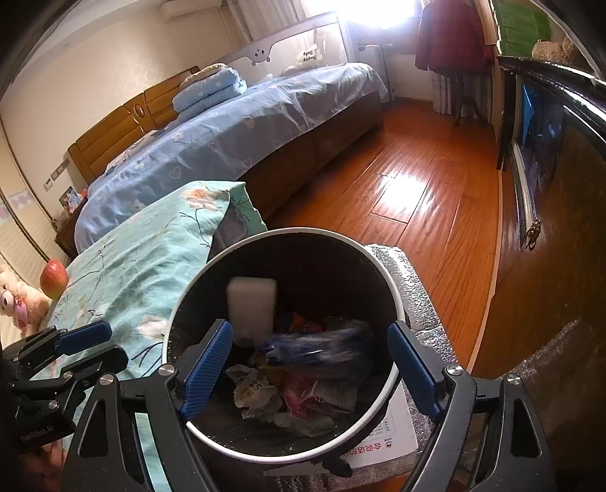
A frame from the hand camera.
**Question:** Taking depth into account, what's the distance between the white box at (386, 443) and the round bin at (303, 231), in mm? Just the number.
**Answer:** 313

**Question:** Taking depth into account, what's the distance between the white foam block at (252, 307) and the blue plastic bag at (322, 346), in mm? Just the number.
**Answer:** 92

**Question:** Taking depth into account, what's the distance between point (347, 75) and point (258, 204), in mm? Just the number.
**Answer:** 886

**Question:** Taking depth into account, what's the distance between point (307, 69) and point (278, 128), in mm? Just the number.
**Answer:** 1131

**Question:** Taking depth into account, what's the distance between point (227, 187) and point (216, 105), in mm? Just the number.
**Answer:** 1414

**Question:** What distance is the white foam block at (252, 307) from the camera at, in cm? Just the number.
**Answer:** 23.5

